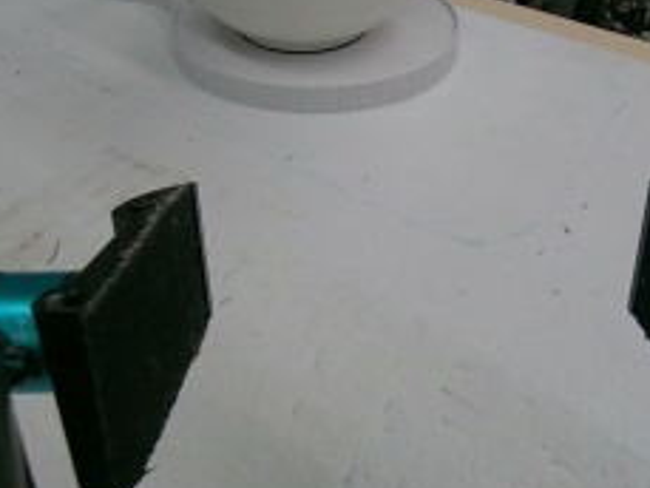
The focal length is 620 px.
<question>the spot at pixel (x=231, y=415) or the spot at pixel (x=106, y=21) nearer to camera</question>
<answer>the spot at pixel (x=231, y=415)</answer>
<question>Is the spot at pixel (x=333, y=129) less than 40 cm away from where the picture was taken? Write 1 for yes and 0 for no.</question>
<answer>1</answer>
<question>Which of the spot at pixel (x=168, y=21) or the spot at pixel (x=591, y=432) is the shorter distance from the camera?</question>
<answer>the spot at pixel (x=591, y=432)</answer>
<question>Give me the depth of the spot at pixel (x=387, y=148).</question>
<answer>28.9 cm</answer>
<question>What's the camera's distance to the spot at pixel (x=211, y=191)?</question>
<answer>27.0 cm</answer>
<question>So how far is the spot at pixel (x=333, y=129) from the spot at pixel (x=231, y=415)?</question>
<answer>16.0 cm</answer>
